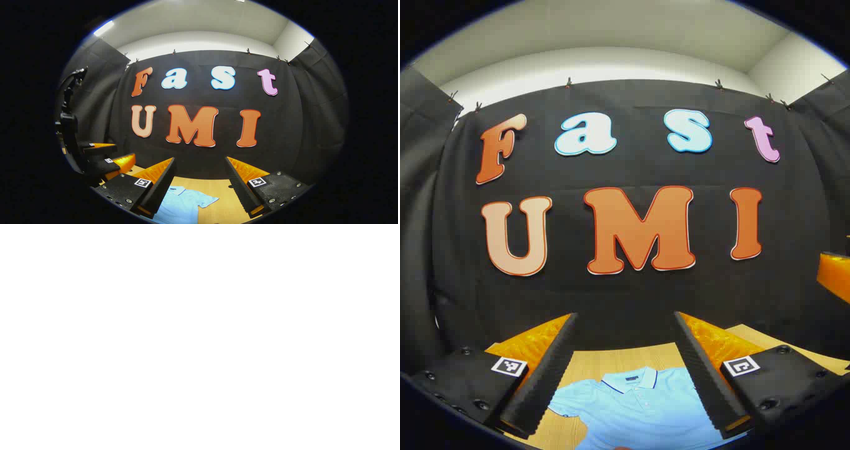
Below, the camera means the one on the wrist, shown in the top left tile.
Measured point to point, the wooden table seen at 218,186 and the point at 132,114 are 97.0 cm apart.
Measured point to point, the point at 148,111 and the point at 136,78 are 44.6 cm apart.
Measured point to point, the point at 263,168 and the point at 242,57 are 118.5 cm apart.
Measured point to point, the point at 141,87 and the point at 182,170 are 87.5 cm apart.
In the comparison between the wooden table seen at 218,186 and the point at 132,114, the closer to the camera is the wooden table seen at 218,186.
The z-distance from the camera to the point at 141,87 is 76.4 cm.
